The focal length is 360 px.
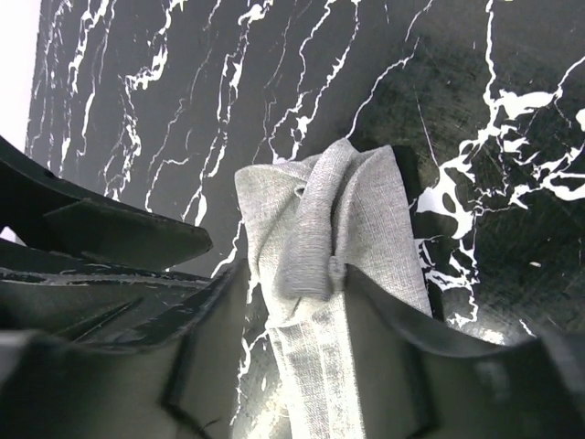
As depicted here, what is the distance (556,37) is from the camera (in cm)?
13.7

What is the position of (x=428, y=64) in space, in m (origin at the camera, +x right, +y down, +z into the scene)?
(0.062, -0.074, 0.166)

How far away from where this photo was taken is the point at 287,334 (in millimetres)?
200

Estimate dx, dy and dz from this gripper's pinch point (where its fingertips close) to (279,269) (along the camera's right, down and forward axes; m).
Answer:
(-0.005, 0.000, 0.001)

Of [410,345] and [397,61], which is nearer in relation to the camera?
[410,345]

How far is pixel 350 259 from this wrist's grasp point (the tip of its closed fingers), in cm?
3.4

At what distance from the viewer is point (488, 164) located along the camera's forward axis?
155 mm

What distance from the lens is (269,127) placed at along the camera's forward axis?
22.6 centimetres

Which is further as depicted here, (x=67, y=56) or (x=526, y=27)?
(x=67, y=56)

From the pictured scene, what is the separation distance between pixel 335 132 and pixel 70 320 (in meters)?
0.152

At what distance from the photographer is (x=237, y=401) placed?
0.880ft

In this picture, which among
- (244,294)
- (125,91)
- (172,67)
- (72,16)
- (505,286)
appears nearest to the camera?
(244,294)

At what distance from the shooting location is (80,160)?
383 mm

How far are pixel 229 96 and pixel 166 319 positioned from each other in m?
0.192

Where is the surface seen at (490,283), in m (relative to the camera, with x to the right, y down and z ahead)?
(0.087, 0.027, 0.159)

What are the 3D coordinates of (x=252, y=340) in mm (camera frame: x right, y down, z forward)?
(-31, 83, 252)

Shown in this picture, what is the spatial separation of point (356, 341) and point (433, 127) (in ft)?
0.364

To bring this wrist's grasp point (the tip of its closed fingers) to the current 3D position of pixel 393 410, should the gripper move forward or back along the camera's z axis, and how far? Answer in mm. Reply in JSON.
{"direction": "back", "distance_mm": 82}

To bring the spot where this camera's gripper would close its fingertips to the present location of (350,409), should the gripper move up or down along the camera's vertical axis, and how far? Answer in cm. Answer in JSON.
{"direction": "down", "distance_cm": 7.8}

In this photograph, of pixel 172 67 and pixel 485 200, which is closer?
pixel 485 200

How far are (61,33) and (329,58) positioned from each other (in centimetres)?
34.7

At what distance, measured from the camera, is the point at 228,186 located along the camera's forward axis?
0.252 meters

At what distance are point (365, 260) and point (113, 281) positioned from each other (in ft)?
0.346

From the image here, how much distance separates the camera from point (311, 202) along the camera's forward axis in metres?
0.151

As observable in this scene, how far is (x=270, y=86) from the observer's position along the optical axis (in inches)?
8.75

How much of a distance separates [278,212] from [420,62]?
10.1cm

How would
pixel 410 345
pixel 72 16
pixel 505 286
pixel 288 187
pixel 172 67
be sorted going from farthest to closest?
pixel 72 16, pixel 172 67, pixel 288 187, pixel 505 286, pixel 410 345
